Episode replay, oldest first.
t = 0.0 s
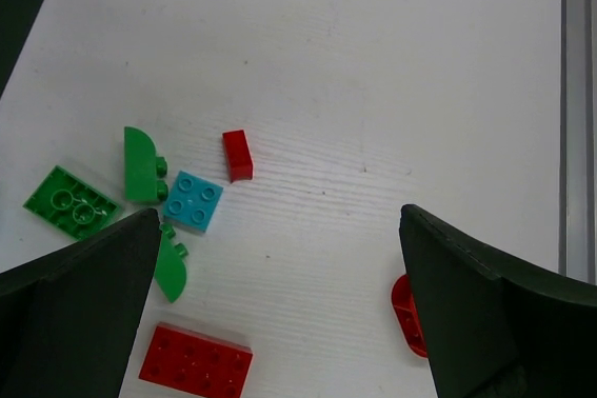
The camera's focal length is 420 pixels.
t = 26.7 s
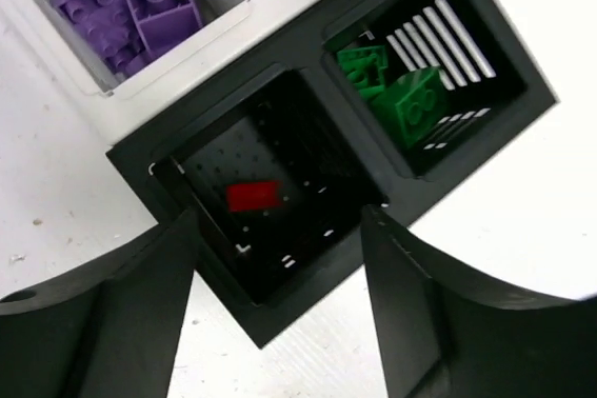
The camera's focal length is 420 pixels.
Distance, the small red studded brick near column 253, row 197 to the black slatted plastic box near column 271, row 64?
12.2 cm
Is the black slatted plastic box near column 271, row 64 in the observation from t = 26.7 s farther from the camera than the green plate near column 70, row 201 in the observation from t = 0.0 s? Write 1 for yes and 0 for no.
0
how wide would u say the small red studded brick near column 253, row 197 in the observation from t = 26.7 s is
1.9 cm
